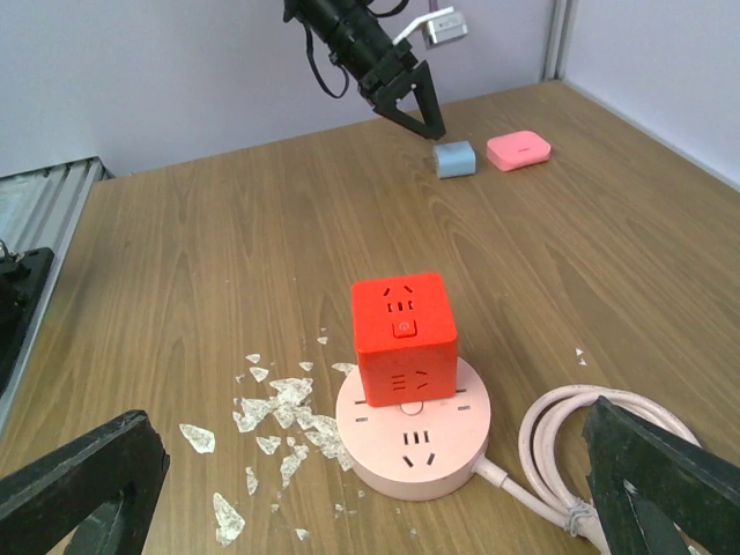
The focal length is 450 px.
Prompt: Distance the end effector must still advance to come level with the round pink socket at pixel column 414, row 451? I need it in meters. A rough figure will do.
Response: Approx. 0.13 meters.

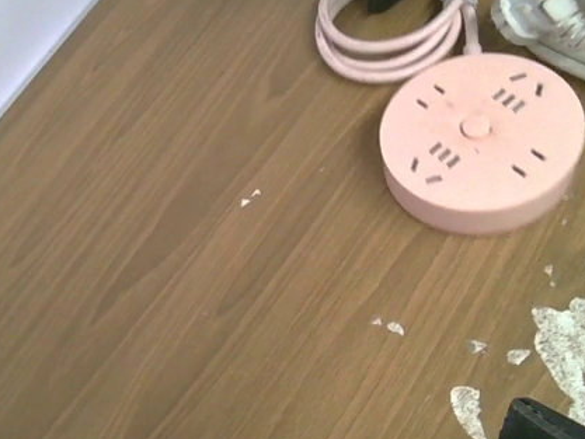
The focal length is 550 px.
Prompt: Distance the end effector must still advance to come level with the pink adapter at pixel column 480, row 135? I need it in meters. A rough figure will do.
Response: Approx. 0.21 meters.

